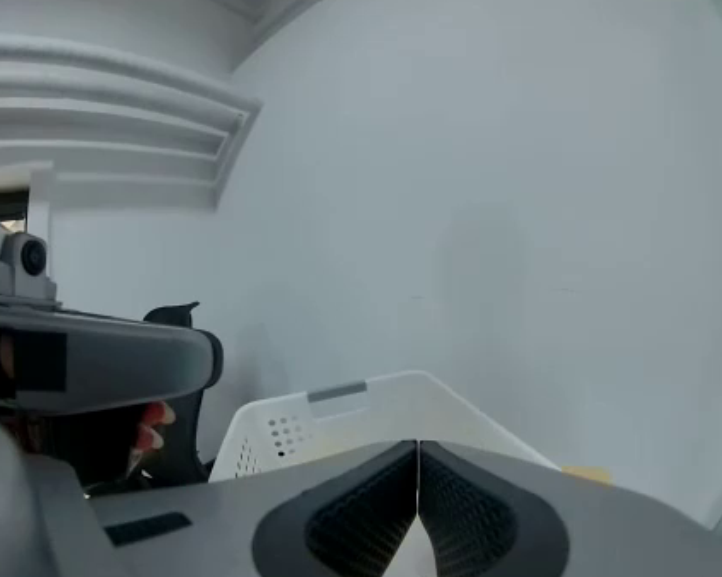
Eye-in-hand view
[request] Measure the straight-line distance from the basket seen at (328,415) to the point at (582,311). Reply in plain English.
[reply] The segment joining the basket seen at (328,415) and the point at (582,311) has a length of 651 mm.
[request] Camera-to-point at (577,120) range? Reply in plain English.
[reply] The photo places the point at (577,120) at a depth of 467 mm.
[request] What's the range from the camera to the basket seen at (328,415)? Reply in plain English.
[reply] The distance from the camera to the basket seen at (328,415) is 323 mm.
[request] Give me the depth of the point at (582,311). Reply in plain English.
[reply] The point at (582,311) sits 509 mm from the camera.
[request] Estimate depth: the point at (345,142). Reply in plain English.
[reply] Judging by eye, the point at (345,142) is 907 mm from the camera.
